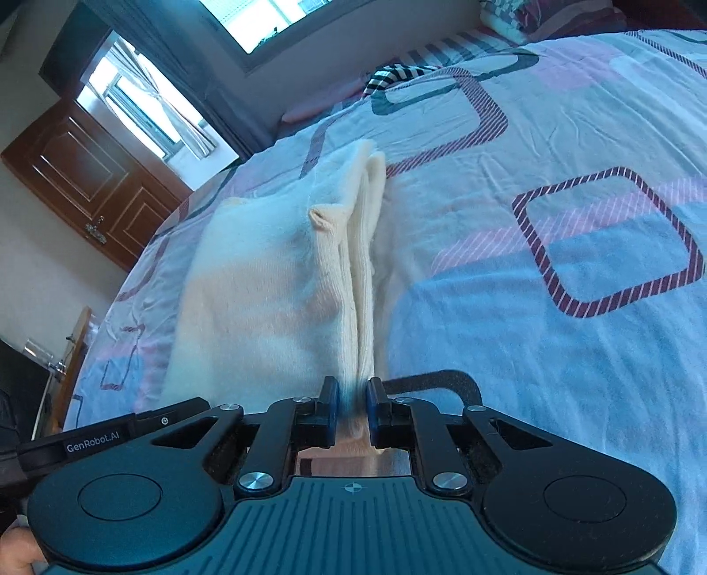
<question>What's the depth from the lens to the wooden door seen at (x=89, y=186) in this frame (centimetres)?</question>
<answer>161.1 centimetres</answer>
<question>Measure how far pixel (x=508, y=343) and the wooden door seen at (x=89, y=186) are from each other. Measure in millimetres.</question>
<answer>2531 millimetres</answer>
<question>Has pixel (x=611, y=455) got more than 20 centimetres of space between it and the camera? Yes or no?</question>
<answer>no</answer>
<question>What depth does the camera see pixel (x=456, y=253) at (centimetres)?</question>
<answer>20.0 centimetres</answer>
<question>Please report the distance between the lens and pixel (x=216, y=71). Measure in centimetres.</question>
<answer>147.1 centimetres</answer>
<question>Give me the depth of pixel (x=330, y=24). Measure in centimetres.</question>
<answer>129.2 centimetres</answer>
